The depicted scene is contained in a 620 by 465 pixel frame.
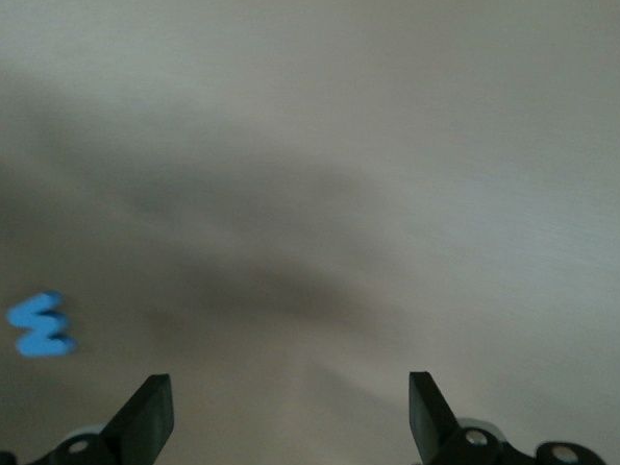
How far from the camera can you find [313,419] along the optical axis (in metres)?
0.236

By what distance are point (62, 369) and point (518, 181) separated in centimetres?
29.3

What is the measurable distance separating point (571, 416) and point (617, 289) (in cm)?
7.4

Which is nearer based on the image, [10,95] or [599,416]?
[599,416]

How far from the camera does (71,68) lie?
9.47 inches

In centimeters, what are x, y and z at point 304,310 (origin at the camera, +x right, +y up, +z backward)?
(-0.3, -4.5, -23.2)

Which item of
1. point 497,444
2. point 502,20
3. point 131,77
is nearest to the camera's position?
point 497,444

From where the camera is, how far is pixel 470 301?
0.220 m

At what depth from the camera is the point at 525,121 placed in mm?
210

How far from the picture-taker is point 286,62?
0.224 meters

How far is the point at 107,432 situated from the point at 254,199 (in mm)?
141

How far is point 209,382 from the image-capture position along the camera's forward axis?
24.2 cm

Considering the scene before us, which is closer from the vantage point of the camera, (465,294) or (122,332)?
(465,294)

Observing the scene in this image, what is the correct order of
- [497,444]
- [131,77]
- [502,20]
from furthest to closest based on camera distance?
1. [131,77]
2. [502,20]
3. [497,444]

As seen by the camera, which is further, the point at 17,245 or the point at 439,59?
the point at 17,245

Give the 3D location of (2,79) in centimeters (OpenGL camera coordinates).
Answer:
(-18.7, 9.3, -24.7)

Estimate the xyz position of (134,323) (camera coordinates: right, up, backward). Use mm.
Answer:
(-106, -55, -246)

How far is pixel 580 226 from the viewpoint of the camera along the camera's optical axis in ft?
0.690

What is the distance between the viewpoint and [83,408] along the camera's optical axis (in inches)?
9.99

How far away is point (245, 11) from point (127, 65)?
76 mm

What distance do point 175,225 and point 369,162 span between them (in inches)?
4.65

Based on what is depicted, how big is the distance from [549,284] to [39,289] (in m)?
0.301

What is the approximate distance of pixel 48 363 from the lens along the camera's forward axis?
0.838ft
